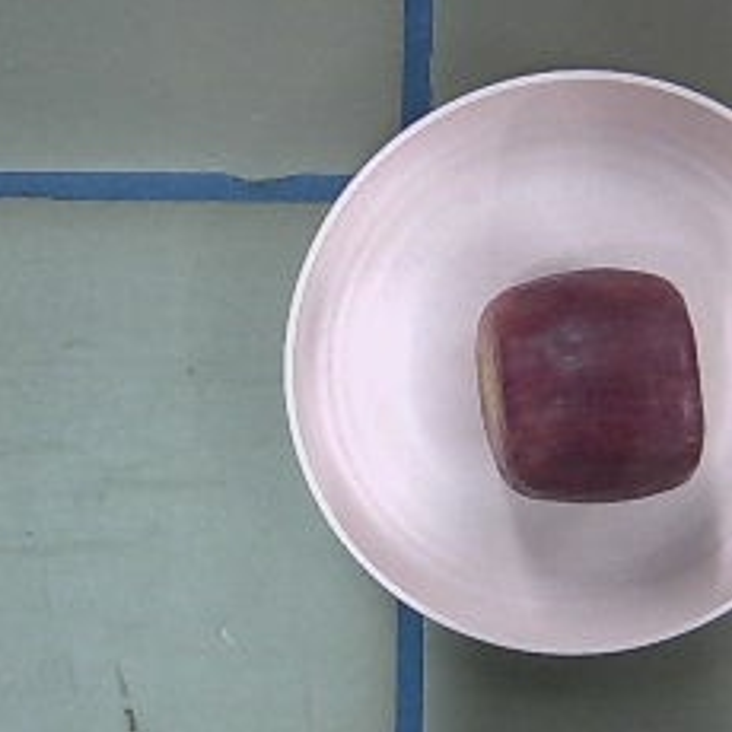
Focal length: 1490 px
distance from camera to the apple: 43.9 centimeters.
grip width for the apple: 6.5 centimeters.
